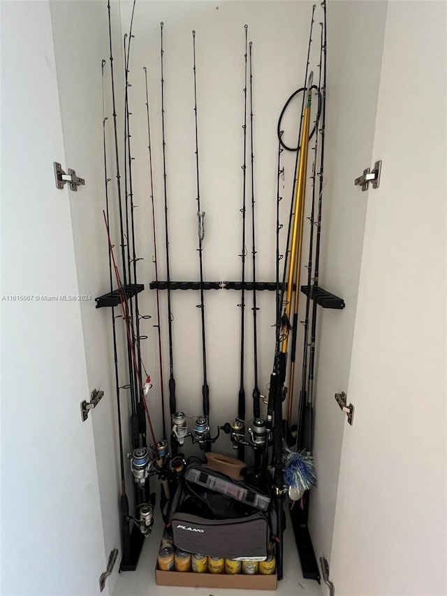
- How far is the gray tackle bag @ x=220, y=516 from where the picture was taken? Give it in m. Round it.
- Its depth is about 1.12 metres.
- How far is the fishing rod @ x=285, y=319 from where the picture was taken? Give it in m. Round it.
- Its depth is about 1.11 metres.
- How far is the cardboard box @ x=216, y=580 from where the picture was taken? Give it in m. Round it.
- Its depth is about 1.11 metres.
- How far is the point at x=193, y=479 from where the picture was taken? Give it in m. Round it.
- Its depth is about 1.17 metres.
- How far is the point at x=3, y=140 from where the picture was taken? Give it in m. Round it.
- Its depth is about 0.65 metres.
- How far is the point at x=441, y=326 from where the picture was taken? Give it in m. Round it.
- Its depth is about 0.64 metres.
